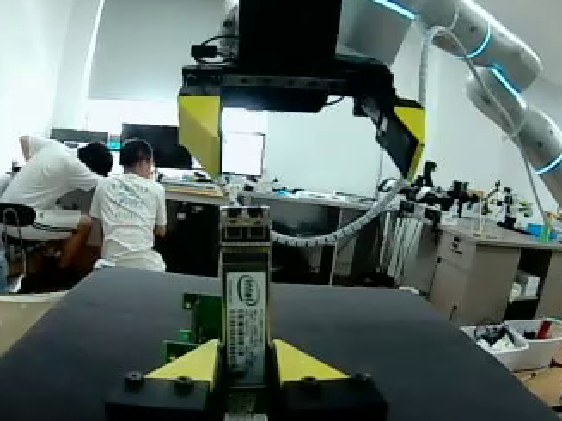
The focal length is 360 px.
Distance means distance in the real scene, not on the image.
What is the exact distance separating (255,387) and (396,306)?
24.79 inches

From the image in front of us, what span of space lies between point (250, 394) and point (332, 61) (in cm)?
20.6

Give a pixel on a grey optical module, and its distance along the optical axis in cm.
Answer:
(244,289), 11.0 cm

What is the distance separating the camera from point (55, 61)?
2.66 metres

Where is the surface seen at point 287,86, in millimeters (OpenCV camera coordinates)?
(6, -82, 230)

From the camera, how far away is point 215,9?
110.66 inches

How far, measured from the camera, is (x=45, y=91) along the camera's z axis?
2606 mm

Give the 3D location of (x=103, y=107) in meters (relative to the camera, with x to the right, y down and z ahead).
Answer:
(-1.563, -0.928, 2.856)

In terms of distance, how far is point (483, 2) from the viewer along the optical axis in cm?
233.8

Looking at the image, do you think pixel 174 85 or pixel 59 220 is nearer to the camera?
pixel 59 220

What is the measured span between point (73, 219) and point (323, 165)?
6.656 ft

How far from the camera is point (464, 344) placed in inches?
20.62

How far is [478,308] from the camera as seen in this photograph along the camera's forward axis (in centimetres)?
183.4

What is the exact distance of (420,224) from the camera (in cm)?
242.1

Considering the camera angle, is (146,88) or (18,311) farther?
(146,88)

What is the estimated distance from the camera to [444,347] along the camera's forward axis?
0.51m

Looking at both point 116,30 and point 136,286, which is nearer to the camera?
point 136,286

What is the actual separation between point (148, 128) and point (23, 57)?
126.5 centimetres
